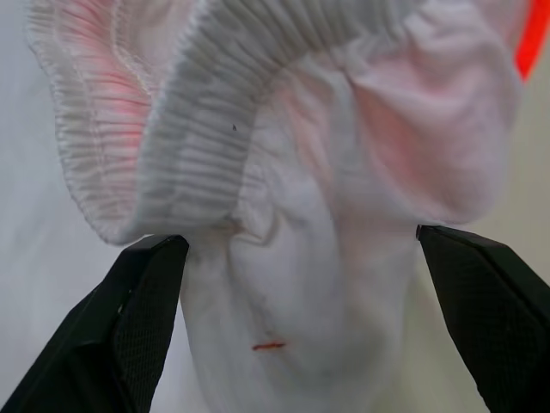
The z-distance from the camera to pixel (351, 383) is 9.7 cm.
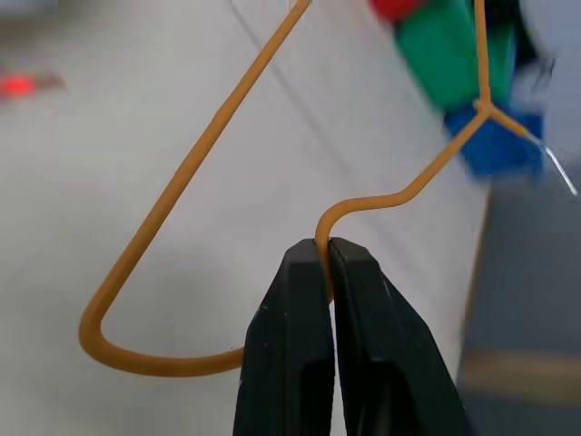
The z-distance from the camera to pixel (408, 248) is 33.6 cm.
